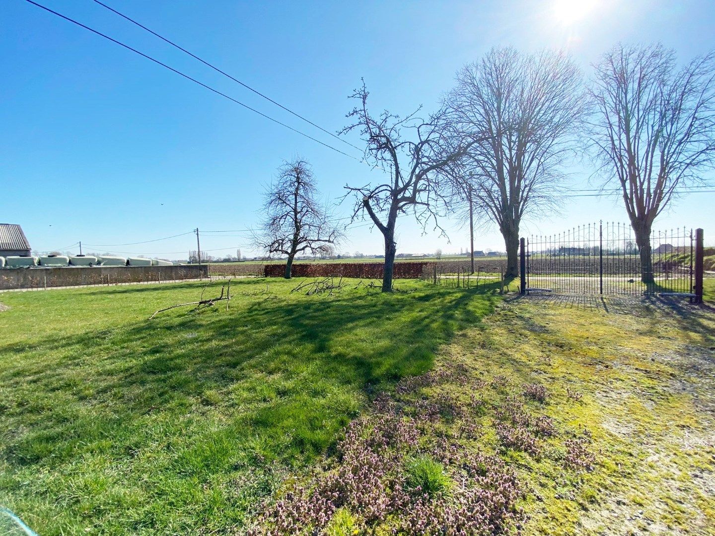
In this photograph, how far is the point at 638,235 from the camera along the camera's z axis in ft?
49.2

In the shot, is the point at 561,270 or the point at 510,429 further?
the point at 561,270

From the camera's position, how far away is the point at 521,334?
21.1 feet

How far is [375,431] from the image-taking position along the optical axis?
2.86 metres

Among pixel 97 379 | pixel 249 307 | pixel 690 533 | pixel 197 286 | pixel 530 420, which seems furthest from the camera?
pixel 197 286

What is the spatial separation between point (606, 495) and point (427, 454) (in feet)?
3.94

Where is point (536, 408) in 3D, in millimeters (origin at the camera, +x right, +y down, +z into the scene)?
(1976, 1549, 3299)

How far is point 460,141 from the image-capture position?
12.0m

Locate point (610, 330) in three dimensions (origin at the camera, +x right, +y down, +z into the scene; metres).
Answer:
(5.49, 1.36, 6.48)

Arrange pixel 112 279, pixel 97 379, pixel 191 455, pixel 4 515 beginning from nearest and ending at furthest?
1. pixel 4 515
2. pixel 191 455
3. pixel 97 379
4. pixel 112 279

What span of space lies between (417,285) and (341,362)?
476 inches

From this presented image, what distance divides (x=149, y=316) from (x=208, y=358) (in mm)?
5310

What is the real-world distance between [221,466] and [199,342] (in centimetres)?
421

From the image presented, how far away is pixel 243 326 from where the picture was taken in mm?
7211

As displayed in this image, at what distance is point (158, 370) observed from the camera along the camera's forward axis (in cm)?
456

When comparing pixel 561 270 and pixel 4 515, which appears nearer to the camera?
pixel 4 515

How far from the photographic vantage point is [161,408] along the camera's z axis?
11.0ft

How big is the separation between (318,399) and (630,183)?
19.5 meters

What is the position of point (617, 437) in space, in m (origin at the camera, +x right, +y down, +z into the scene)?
(2.36, 1.54, 2.71)

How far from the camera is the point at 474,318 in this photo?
791 centimetres

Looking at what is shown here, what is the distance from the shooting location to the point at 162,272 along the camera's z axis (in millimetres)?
29156

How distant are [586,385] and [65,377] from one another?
720cm

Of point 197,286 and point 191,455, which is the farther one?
point 197,286
